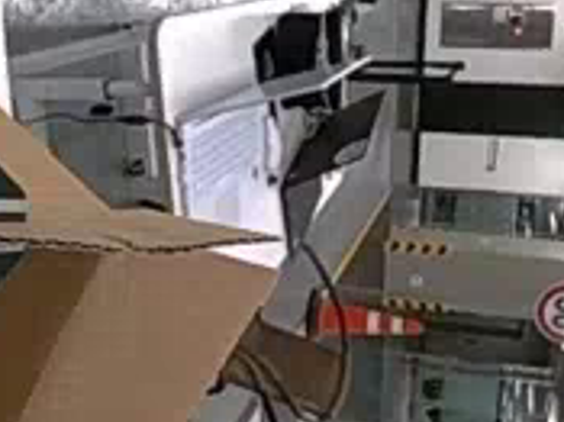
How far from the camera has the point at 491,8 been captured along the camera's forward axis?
931.3 cm

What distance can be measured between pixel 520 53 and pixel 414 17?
1.51 m

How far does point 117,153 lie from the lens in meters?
2.38

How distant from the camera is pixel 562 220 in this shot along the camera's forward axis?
9710 mm

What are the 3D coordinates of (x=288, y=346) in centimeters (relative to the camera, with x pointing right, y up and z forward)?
(2.3, -46.0, 236.3)

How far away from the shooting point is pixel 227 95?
1.29 metres

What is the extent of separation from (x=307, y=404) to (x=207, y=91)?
55.52 inches

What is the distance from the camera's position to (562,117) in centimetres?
935.6

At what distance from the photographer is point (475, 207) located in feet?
33.01

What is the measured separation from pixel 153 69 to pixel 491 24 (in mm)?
9158

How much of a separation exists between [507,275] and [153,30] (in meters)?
7.19

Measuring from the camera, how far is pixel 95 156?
2254 millimetres

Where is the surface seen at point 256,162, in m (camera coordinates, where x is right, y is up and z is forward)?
(-0.051, 0.097, 1.410)

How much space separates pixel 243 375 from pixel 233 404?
1.52 meters

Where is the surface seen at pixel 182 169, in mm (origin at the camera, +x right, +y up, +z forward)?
(-151, 64, 1070)

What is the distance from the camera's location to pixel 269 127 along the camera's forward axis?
4.807 ft

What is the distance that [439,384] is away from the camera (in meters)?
11.13

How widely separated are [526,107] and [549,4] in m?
1.37
